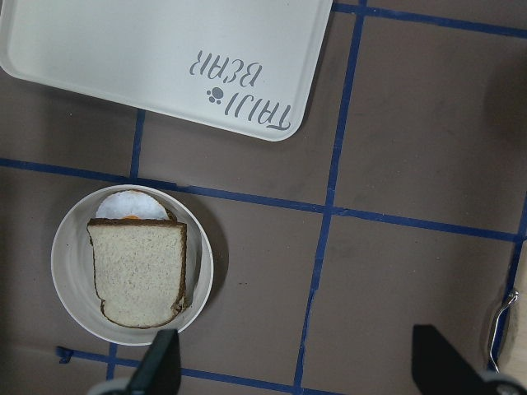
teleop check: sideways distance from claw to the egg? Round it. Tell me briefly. My estimate is 7 inches to the left.
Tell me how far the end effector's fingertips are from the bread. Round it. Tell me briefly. I estimate 13 inches.
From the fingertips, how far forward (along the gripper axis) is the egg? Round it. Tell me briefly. That'd be 12 inches.
